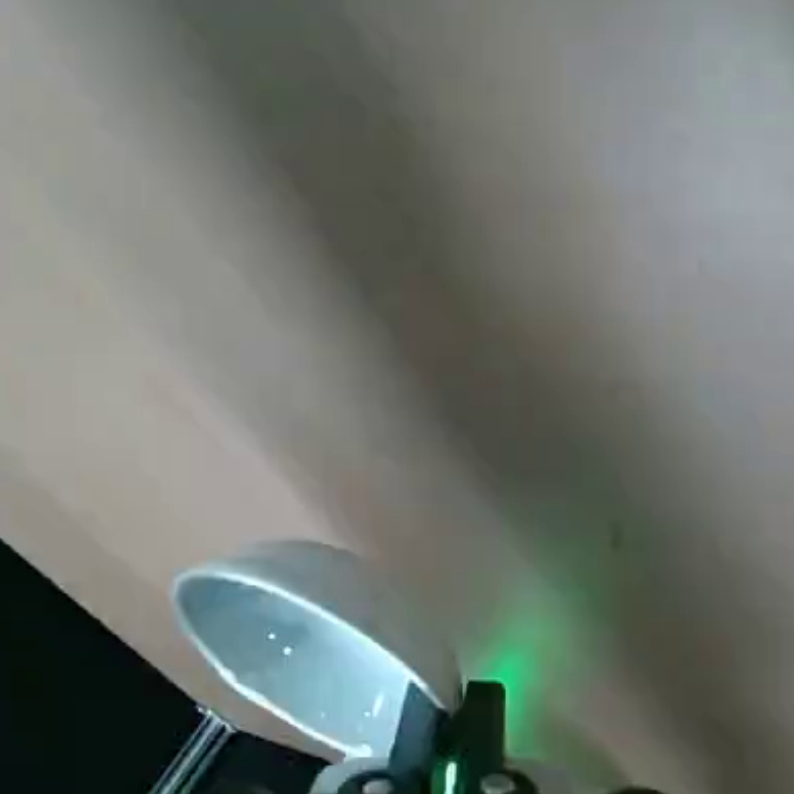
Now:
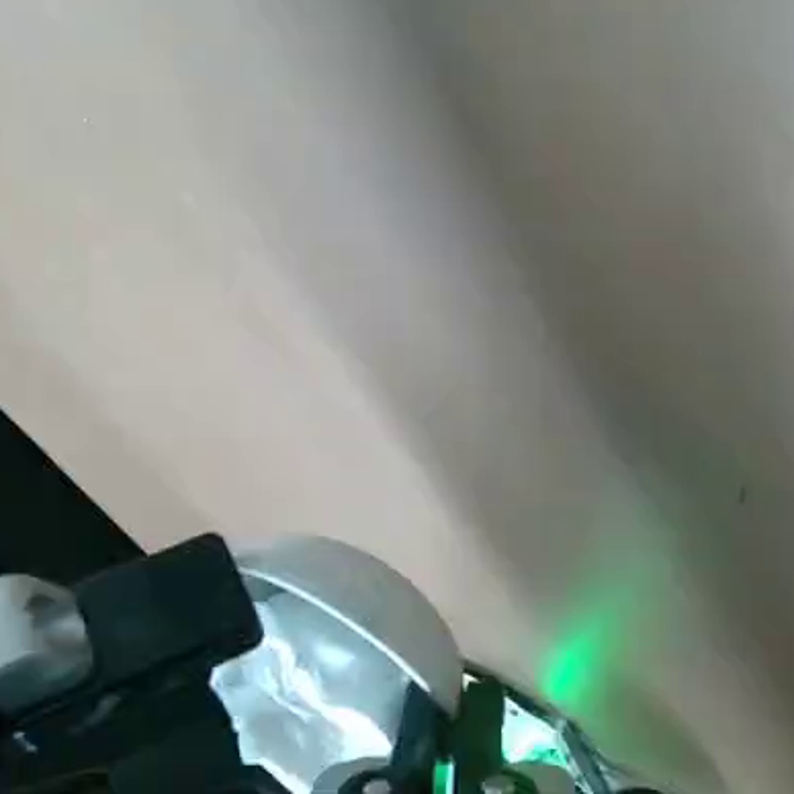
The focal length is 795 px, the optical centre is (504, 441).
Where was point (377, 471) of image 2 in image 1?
[282, 521]
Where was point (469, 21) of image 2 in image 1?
[302, 117]
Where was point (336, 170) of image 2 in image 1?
[202, 247]
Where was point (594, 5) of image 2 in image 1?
[410, 106]
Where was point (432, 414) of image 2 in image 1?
[324, 468]
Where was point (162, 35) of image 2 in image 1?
[21, 121]
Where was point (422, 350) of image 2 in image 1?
[306, 410]
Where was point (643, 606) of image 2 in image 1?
[542, 641]
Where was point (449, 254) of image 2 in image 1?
[316, 324]
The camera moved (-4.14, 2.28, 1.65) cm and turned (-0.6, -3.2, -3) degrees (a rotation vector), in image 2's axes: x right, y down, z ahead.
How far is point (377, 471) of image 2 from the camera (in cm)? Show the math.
Match in image 1: (282, 521)
Lens distortion: small
Corrected for the turn = (282, 521) rotated by (0.6, 3.2, 3) degrees = (326, 501)
Parallax in x = 326 - 377 = -51 px
Pixels from centre = 326 - 504 = -178 px
Depth = (focal length · move right - pixels from centre · move ahead) / parallax = (795 · (-4.14) - (-178) · 1.65) / (-51) = (-3291.3 - (-293.7)) / (-51) = -2997.6 / (-51) = 58.8 cm
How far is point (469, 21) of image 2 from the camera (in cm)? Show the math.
Match in image 1: (302, 117)
Lens distortion: small
Corrected for the turn = (302, 117) rotated by (0.6, 3.2, 3) degrees = (365, 102)
Parallax in x = 365 - 469 = -104 px
Pixels from centre = 365 - 504 = -139 px
Depth = (focal length · move right - pixels from centre · move ahead) / parallax = (795 · (-4.14) - (-139) · 1.65) / (-104) = (-3291.3 - (-229.35)) / (-104) = -3061.95 / (-104) = 29.4 cm
